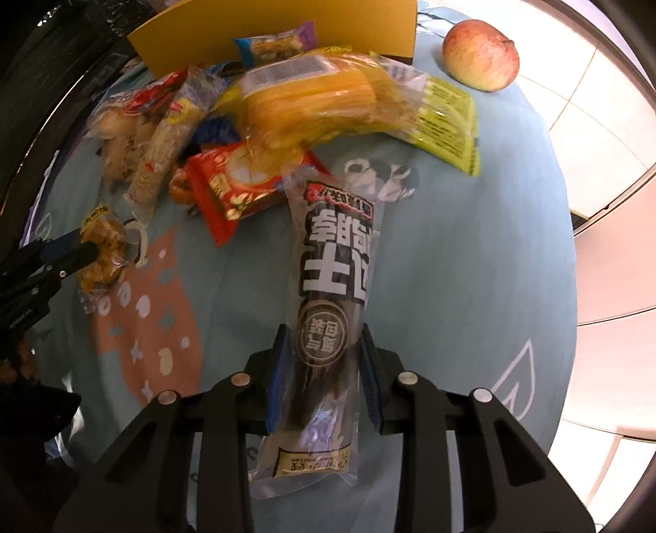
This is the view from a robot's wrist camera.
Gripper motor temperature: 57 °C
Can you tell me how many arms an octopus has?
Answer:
An octopus has eight arms.
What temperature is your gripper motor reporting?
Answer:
My gripper motor is reporting 57 °C.
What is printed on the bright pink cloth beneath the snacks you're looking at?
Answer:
The cloth is not bright pink but a grayish blue, with an orange shape with pale spots and some white outlines on it.
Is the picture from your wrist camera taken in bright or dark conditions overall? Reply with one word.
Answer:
Bright
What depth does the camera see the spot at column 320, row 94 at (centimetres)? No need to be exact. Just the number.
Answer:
11
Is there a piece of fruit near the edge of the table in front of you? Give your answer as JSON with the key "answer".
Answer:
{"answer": "yes"}
